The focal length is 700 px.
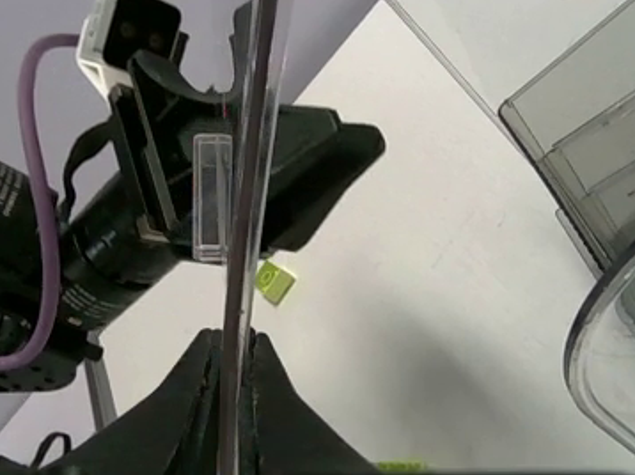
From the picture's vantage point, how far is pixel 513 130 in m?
0.400

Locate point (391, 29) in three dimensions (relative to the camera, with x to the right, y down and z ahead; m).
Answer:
(0.084, -0.240, 0.824)

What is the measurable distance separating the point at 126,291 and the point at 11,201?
7.6 centimetres

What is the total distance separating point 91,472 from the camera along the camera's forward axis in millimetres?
72

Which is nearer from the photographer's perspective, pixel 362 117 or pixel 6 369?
pixel 6 369

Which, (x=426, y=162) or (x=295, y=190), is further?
(x=426, y=162)

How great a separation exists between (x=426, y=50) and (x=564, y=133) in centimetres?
38.6

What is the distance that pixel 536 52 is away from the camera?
25.18 inches

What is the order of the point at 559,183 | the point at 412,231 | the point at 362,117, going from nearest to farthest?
the point at 559,183 → the point at 412,231 → the point at 362,117

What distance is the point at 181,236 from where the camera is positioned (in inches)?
12.08

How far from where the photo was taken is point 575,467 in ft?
1.404

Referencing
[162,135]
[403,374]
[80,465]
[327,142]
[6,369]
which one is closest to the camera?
[80,465]

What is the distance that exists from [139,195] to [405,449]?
0.304 metres

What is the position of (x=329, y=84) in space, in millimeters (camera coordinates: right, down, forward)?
(13, -185, 854)

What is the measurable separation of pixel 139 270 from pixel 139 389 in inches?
19.15

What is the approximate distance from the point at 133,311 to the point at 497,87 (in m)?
0.531

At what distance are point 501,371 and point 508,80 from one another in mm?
282

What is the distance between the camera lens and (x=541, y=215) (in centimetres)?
54.4

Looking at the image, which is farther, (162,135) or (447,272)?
(447,272)

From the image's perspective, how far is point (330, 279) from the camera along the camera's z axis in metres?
0.669

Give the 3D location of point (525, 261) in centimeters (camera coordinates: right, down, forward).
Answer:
(15.5, 1.9, 53.1)

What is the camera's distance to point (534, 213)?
0.549 metres

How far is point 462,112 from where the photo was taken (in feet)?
2.184
